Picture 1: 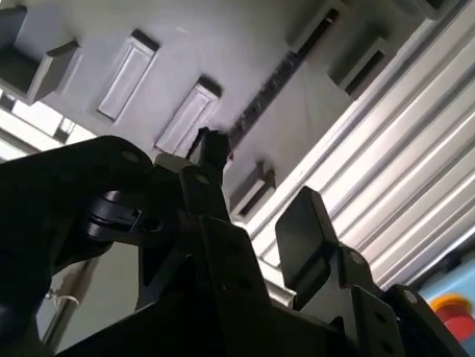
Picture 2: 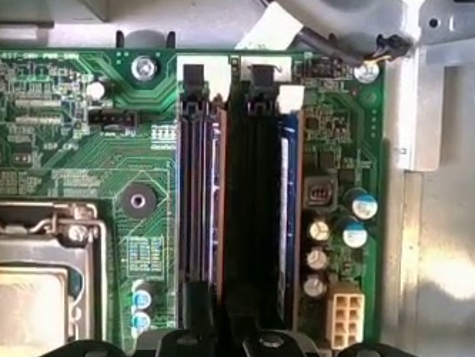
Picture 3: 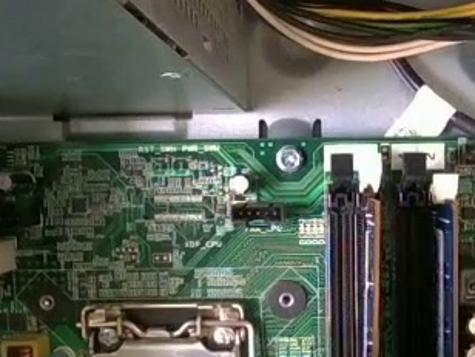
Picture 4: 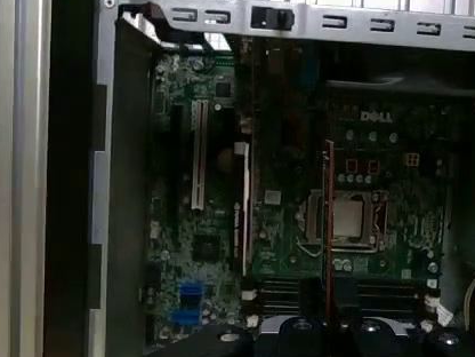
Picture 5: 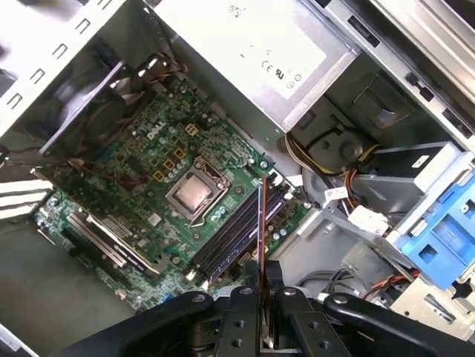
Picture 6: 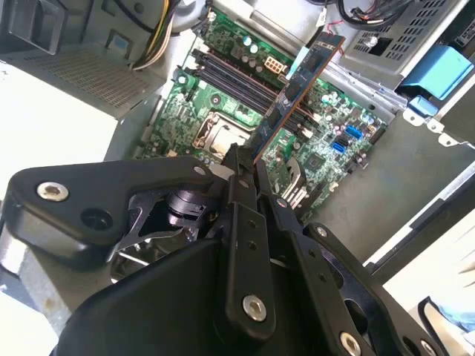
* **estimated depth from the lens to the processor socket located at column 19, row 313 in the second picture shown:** 183mm.
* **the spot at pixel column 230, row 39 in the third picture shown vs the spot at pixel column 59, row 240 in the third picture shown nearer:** The spot at pixel column 230, row 39 in the third picture shown.
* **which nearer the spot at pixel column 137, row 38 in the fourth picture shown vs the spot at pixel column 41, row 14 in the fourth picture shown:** The spot at pixel column 137, row 38 in the fourth picture shown.
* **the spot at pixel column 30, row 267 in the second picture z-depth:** 181mm.
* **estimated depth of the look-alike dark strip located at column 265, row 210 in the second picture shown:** 172mm.
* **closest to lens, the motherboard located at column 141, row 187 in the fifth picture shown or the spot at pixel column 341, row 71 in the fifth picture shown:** The spot at pixel column 341, row 71 in the fifth picture shown.
